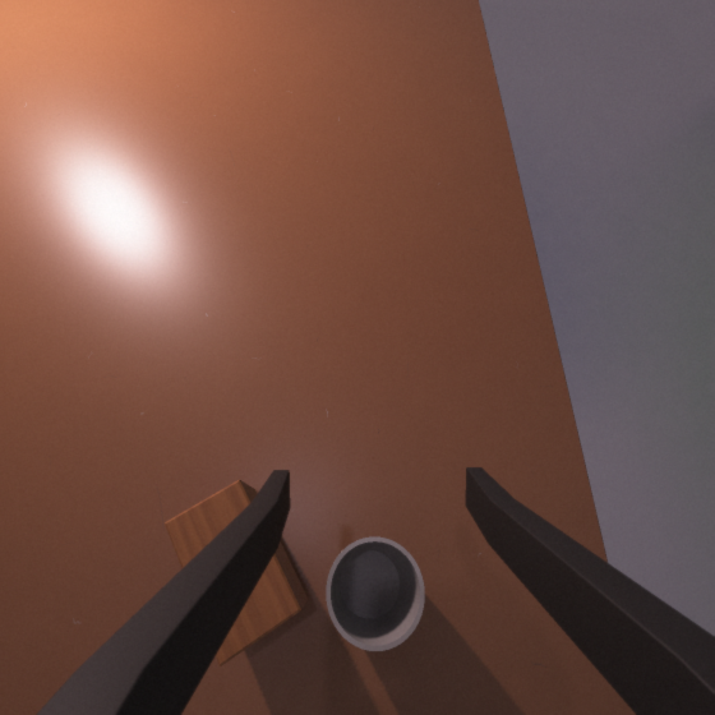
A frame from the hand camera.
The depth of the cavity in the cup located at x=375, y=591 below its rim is 49 millimeters.
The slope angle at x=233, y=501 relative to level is 0 deg.
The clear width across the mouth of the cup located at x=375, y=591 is 53 millimeters.
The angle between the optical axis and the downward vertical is 25 deg.
